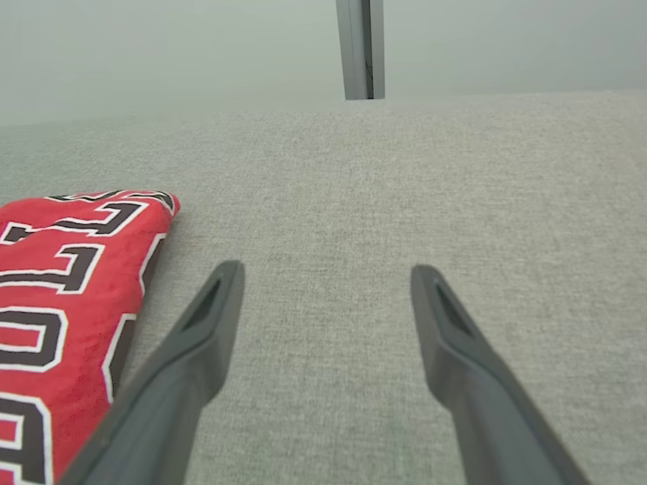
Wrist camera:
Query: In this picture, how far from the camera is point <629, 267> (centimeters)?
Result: Roughly 18.3 cm.
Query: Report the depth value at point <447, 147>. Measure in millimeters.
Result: Approximately 283 mm.
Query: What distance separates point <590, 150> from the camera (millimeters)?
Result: Point <590, 150> sits about 263 mm away.
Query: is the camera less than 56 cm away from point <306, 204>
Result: yes
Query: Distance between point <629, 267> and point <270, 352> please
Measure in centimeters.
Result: About 16.0 cm apart.
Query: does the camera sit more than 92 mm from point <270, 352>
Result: yes
